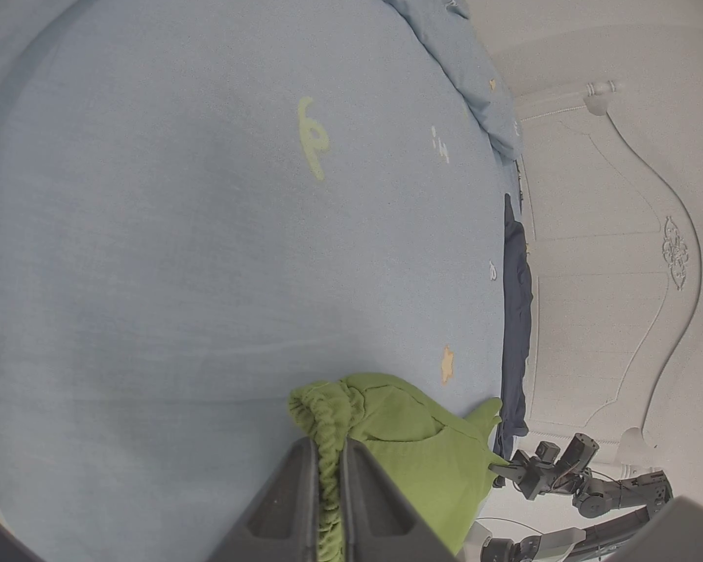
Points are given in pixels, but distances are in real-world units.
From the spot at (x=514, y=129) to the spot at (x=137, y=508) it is 889 mm.
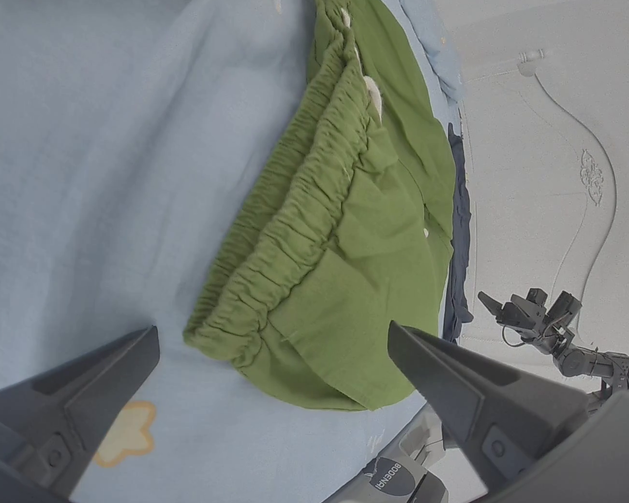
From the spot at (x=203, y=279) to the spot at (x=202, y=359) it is 36 mm.
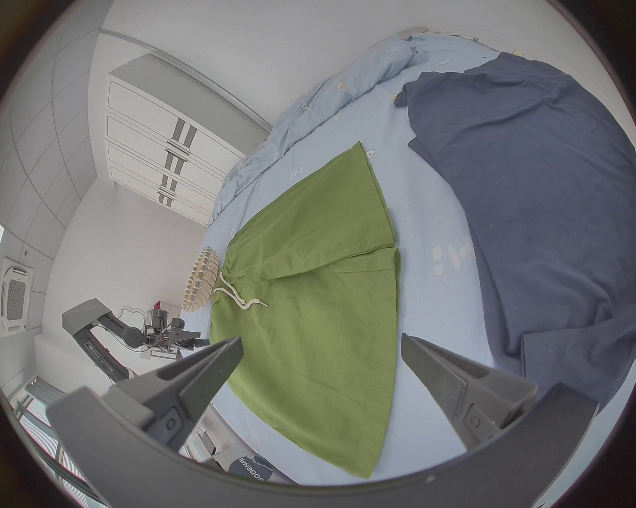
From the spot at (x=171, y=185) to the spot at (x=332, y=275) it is 2257 mm.
